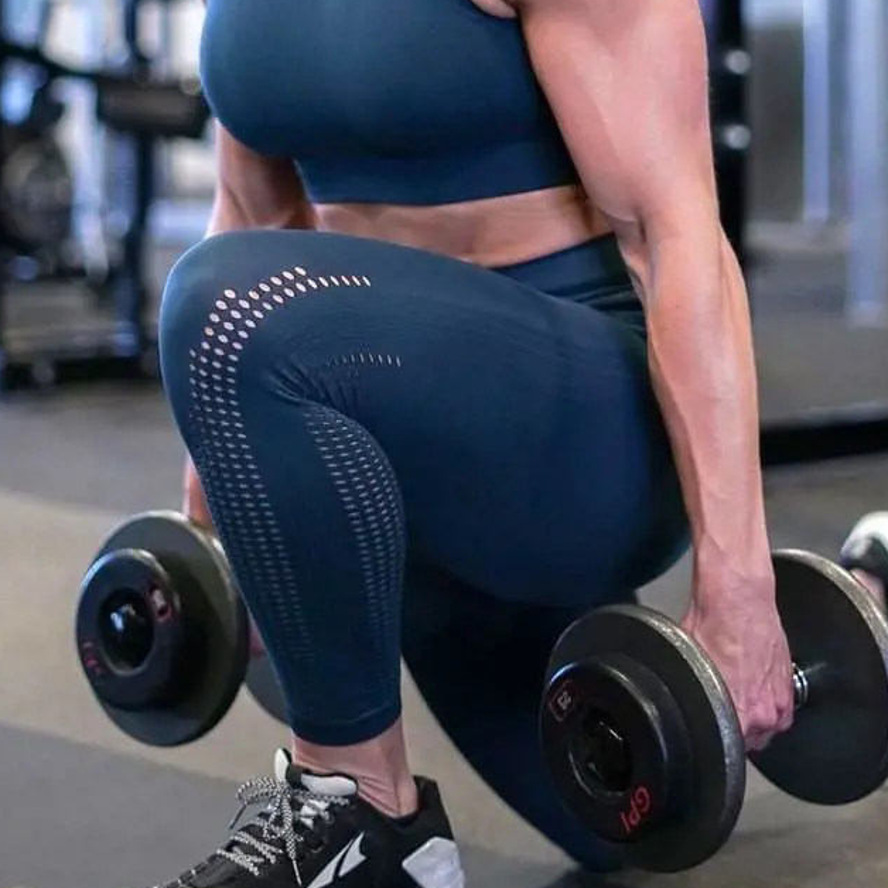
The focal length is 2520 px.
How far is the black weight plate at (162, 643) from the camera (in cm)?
181.1
